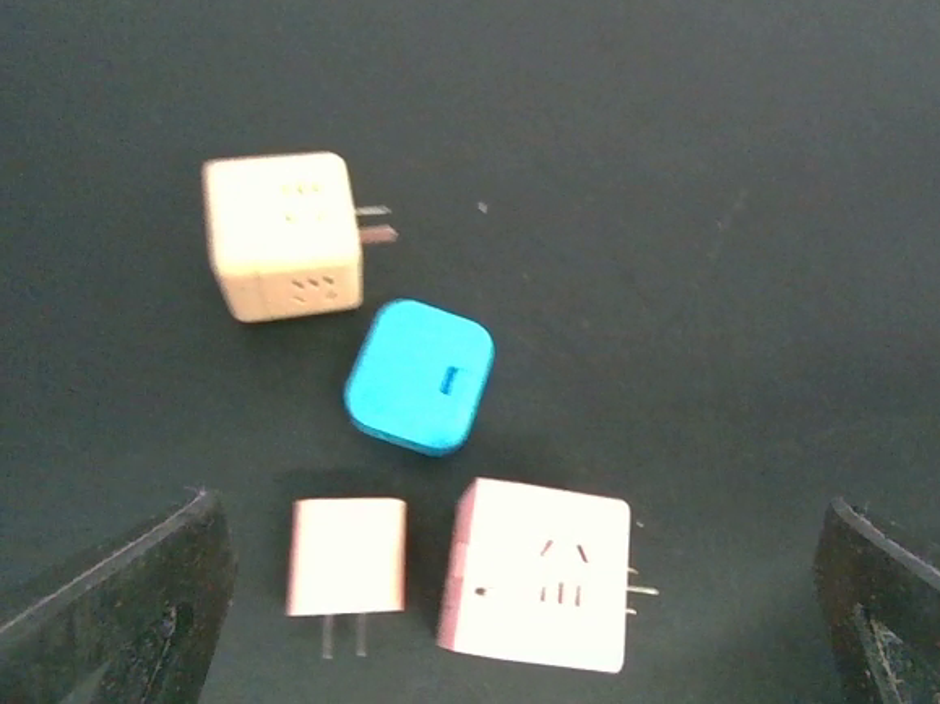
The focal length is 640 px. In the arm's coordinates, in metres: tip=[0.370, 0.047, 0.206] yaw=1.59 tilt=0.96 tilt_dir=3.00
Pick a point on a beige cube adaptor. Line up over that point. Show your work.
Beige cube adaptor: at (283, 234)
Going straight down, the gripper lands at: (424, 616)
Error right in the picture ~ -0.073 m
Error up in the picture ~ 0.138 m
Picture right, in the arm's axes = (cos(yaw), sin(yaw)) = (cos(1.59), sin(1.59)) = (-0.019, 1.000)
Picture up, in the arm's axes = (-sin(yaw), cos(yaw)) = (-1.000, -0.019)
Move = error right * picture right + error up * picture up = -0.073 * (-0.019, 1.000) + 0.138 * (-1.000, -0.019) = (-0.137, -0.076) m
New position = tip + move = (0.370, 0.047) + (-0.137, -0.076) = (0.233, -0.029) m
Distance to move = sqrt((-0.137)**2 + (-0.076)**2) = 0.157 m
Already lined up (within 0.02 m)? 0.157 >= 0.02, so no
